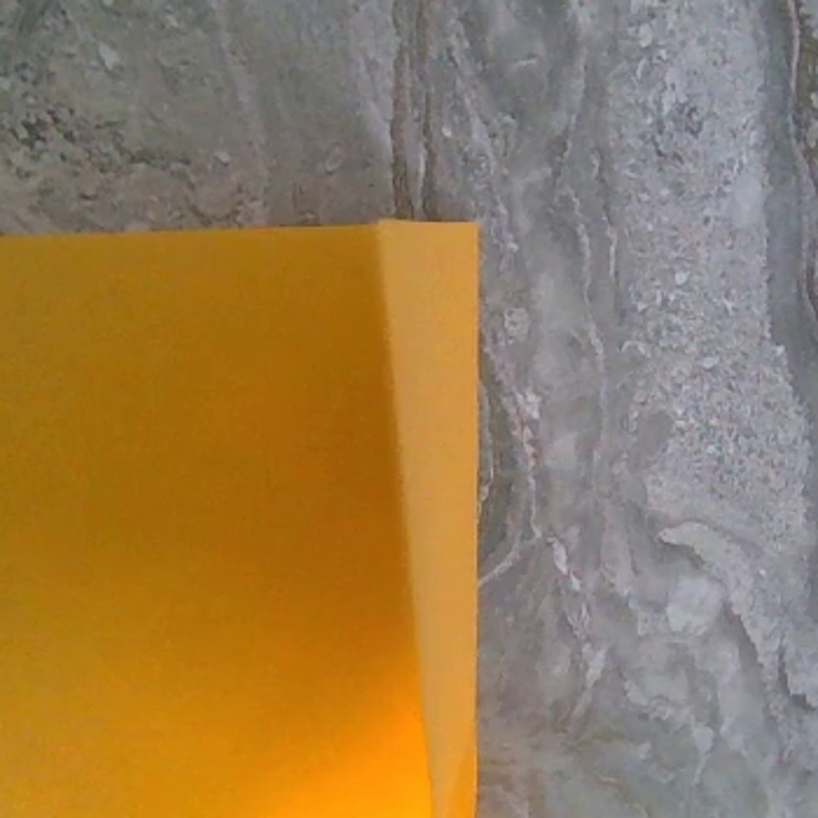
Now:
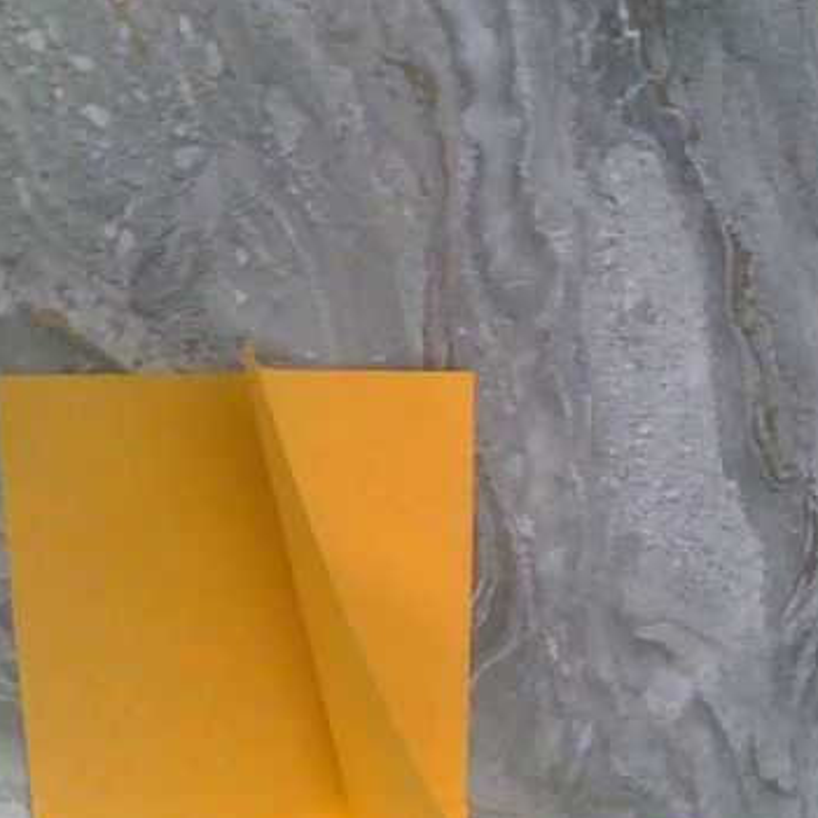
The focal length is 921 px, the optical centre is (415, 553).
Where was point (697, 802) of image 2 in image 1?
[720, 727]
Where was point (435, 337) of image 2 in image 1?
[410, 139]
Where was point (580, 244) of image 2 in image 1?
[609, 13]
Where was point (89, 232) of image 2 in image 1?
out of view
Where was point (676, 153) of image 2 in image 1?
out of view
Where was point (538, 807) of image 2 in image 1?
[540, 750]
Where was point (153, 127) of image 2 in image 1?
out of view
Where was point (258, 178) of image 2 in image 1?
out of view
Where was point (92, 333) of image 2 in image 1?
out of view
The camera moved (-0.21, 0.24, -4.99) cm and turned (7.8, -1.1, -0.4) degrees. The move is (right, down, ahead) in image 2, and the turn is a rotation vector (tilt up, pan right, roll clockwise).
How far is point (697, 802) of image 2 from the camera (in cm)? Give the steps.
Same point in image 1: (720, 727)
Lens distortion: small
With the camera's turn undone = (720, 727) rotated by (-7.8, 1.1, 0.4) degrees = (750, 865)
Disparity in y = 865 - 802 = 63 px
Pixels from centre = 865 - 553 = 312 px
Depth = (focal length * move down - pixels from centre * move ahead) / disparity = (921 * 0.24 - 312 * (-4.99)) / 63 = (221.04 - (-1556.88)) / 63 = 1777.92 / 63 = 28.2 cm
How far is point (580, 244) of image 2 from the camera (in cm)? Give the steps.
Same point in image 1: (609, 13)
Lens distortion: small
With the camera's turn undone = (609, 13) rotated by (-7.8, 1.1, 0.4) degrees = (617, 169)
Disparity in y = 169 - 244 = -75 px
Pixels from centre = 169 - 553 = -384 px
Depth = (focal length * move down - pixels from centre * move ahead) / disparity = (921 * 0.24 - (-384) * (-4.99)) / (-75) = (221.04 - 1916.16) / (-75) = -1695.12 / (-75) = 22.6 cm
